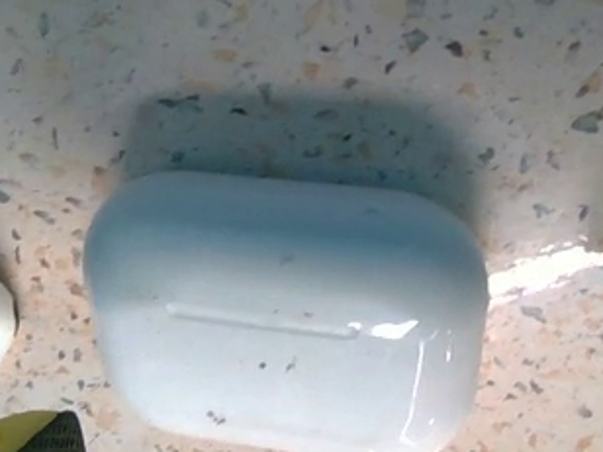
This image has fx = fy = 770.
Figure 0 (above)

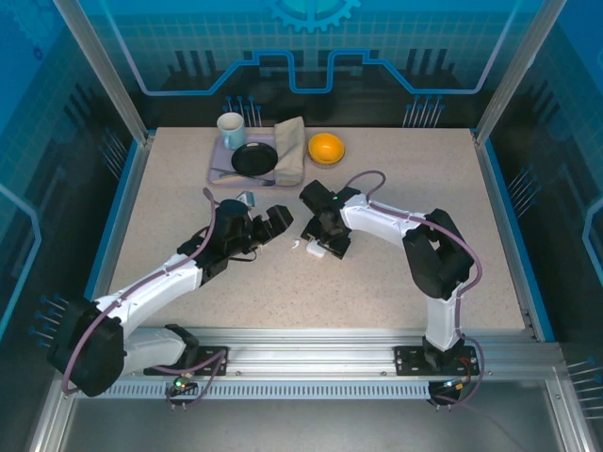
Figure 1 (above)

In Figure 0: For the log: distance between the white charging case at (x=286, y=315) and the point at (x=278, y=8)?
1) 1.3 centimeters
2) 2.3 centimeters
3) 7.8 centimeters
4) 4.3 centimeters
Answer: 4)
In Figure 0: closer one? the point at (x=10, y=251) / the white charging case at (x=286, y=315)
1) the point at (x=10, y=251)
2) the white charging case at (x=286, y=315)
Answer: 2)
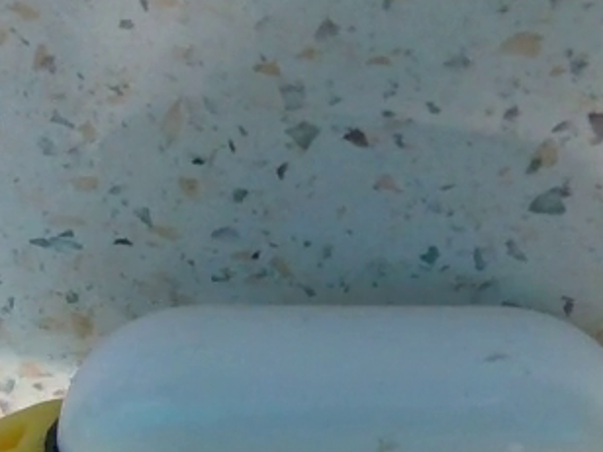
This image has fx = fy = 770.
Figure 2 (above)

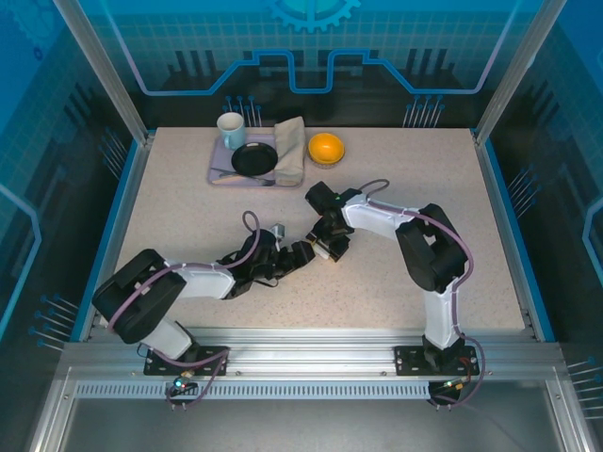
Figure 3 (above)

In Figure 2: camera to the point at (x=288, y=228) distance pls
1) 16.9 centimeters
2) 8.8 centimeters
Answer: 2)
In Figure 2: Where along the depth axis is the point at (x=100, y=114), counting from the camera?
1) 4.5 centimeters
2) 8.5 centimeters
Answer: 2)
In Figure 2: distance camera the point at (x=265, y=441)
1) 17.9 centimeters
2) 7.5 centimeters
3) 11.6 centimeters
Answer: 2)
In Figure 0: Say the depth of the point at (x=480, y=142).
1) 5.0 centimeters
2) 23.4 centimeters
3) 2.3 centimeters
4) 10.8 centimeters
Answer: 4)
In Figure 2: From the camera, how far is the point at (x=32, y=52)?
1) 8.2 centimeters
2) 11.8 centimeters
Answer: 1)
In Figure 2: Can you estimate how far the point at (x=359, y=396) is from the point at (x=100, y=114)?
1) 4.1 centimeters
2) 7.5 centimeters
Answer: 1)
